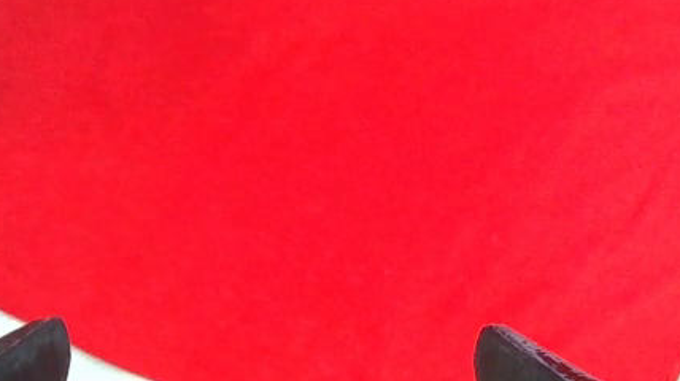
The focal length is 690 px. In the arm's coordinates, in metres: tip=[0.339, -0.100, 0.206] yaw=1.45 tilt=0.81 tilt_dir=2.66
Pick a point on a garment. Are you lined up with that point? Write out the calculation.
Garment: at (377, 96)
Where the gripper would land if lowered straight down: (144, 236)
Error right in the picture ≈ 0.121 m
Error up in the picture ≈ 0.071 m
Picture right, in the arm's axes = (cos(yaw), sin(yaw)) = (cos(1.45), sin(1.45)) = (0.121, 0.993)
Picture up, in the arm's axes = (-sin(yaw), cos(yaw)) = (-0.993, 0.121)
Move = error right * picture right + error up * picture up = 0.121 * (0.121, 0.993) + 0.071 * (-0.993, 0.121) = (-0.056, 0.129) m
New position = tip + move = (0.339, -0.100) + (-0.056, 0.129) = (0.283, 0.029) m
Distance to move = sqrt((-0.056)^2 + 0.129^2) = 0.141 m
Lined up (within 0.02 m)? 0.141 >= 0.02, so no
